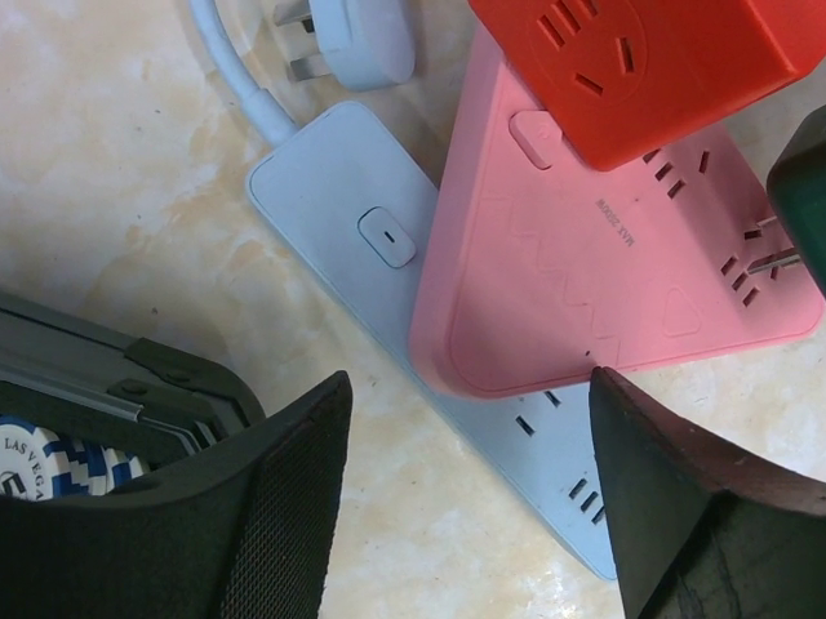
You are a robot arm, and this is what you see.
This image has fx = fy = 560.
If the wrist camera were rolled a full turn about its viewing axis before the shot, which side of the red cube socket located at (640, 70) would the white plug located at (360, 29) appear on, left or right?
Left
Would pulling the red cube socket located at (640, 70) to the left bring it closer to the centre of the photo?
Yes
